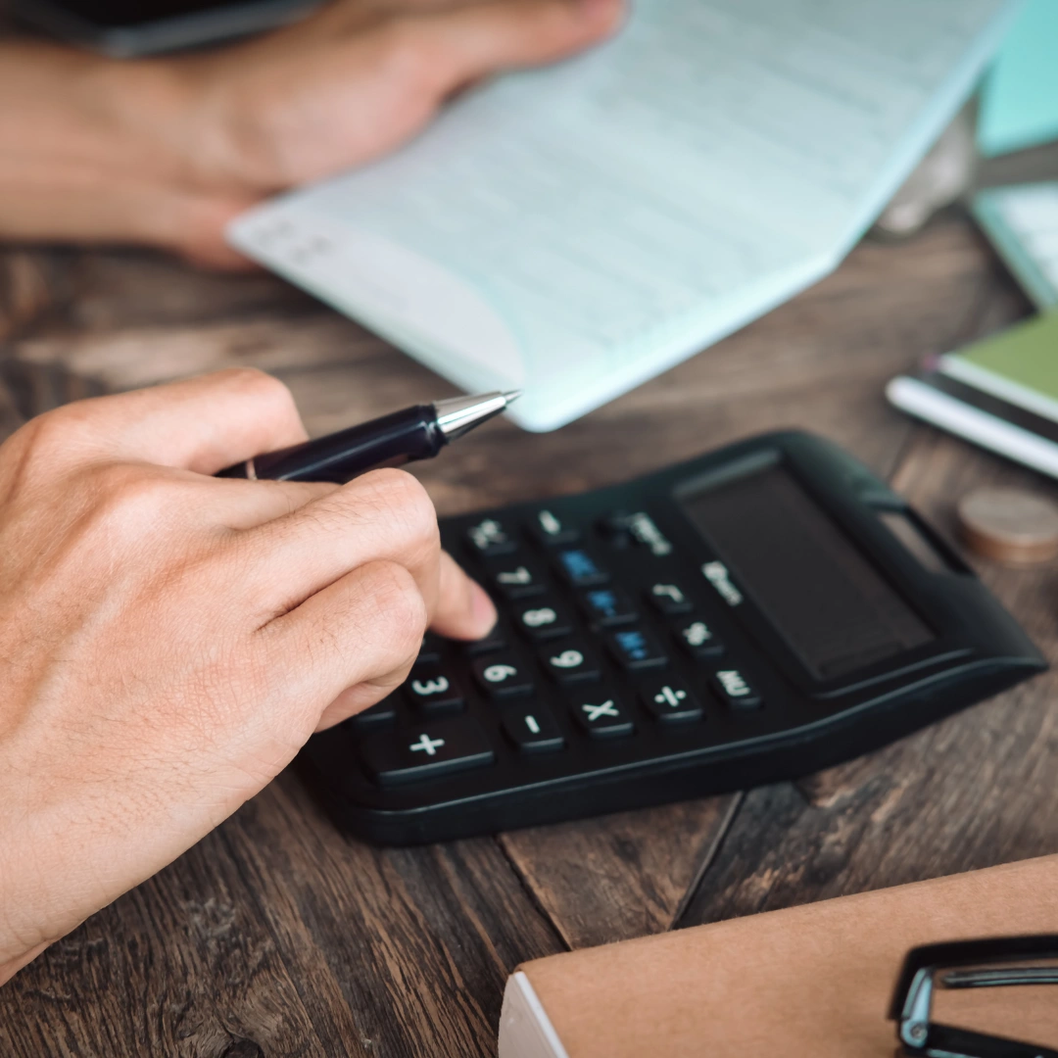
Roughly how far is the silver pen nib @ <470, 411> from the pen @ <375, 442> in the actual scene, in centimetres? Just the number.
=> 1.8
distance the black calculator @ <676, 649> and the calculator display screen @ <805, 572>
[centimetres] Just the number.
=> 3.4
